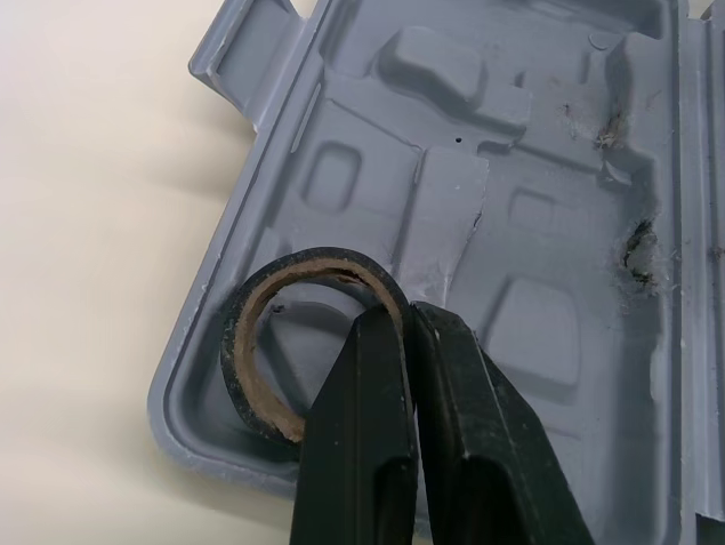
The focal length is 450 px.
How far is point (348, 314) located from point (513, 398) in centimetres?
4.6

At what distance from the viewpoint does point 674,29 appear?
15.5cm

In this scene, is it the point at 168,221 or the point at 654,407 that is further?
the point at 168,221

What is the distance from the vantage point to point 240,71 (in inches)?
4.40

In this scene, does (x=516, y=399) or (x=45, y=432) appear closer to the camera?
(x=516, y=399)

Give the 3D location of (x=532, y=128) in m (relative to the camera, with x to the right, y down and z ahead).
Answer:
(0.056, -0.047, 0.145)

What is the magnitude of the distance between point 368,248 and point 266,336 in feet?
0.12

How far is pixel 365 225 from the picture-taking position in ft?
0.41

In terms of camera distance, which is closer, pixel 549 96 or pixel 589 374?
pixel 589 374

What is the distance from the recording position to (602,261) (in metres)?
0.13

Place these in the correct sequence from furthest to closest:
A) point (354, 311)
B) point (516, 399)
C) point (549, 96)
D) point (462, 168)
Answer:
point (549, 96)
point (462, 168)
point (354, 311)
point (516, 399)

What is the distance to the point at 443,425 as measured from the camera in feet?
0.21

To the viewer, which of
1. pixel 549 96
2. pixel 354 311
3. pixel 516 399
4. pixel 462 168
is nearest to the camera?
pixel 516 399

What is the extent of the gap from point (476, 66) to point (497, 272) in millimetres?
65

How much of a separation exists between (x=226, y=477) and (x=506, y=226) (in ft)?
0.32

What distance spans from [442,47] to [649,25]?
0.09 metres

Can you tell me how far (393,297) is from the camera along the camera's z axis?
0.10 m

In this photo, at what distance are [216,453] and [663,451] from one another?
10.3 centimetres

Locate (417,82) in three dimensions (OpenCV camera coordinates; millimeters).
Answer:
(17, -59, 139)

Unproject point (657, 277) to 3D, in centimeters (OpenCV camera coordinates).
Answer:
(8.2, 0.1, 12.3)

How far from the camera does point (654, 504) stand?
0.10 m

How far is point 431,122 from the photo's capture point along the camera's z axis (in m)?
0.14

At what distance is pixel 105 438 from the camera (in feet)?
0.35
